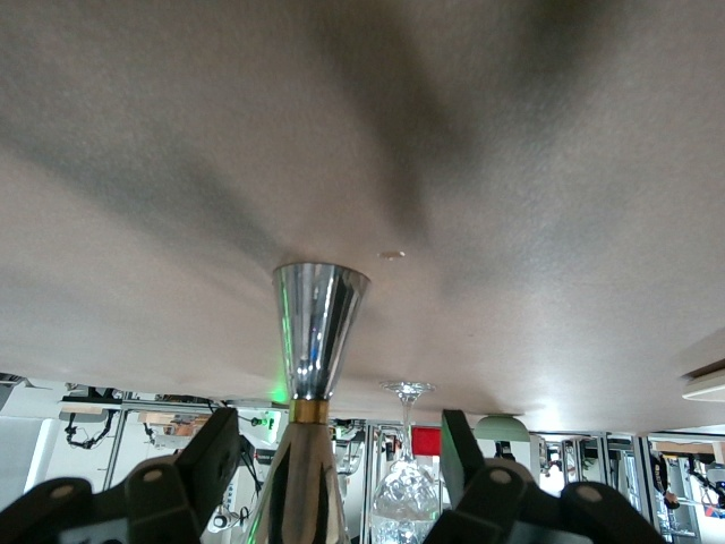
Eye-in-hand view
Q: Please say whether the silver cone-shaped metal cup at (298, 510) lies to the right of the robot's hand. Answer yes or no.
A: no
